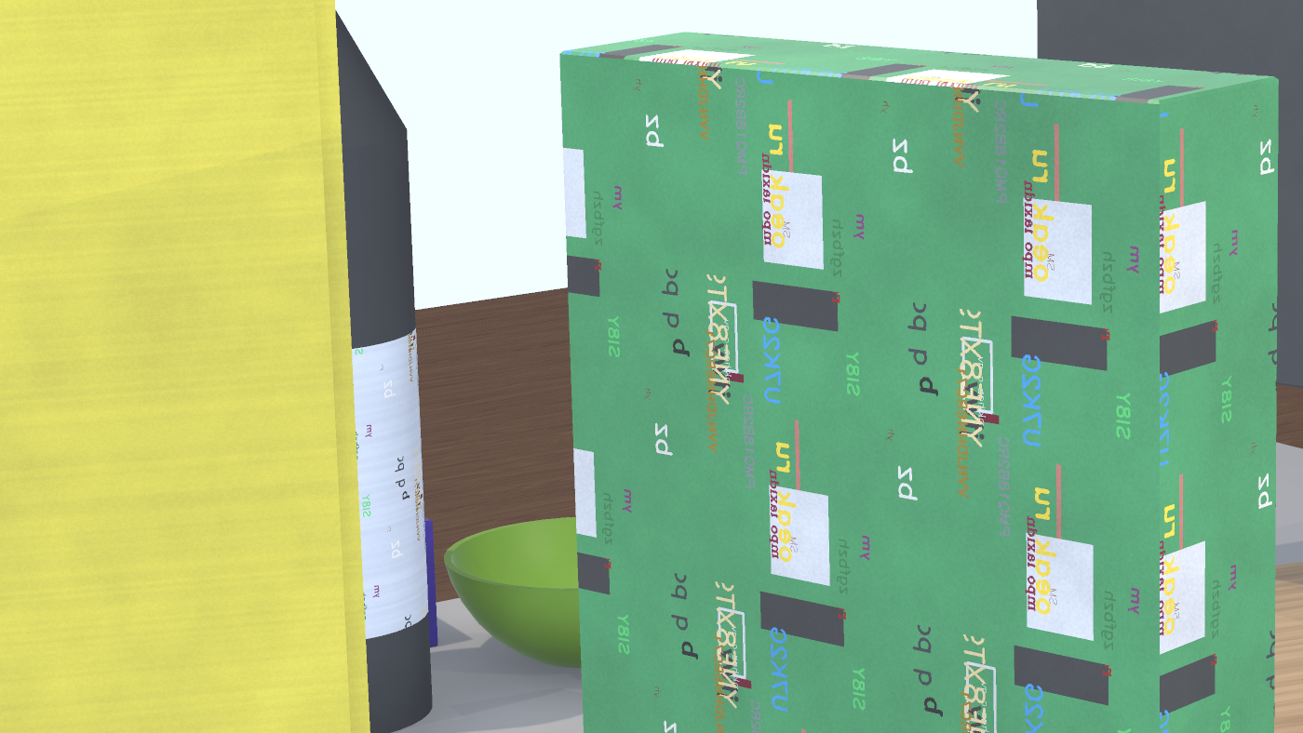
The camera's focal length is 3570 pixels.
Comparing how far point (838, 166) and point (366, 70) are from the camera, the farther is point (366, 70).
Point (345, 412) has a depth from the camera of 40.5 inches.
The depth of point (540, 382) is 222.0 inches.
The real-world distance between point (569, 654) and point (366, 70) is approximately 10.1 inches.
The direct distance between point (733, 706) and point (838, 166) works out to 6.0 inches.
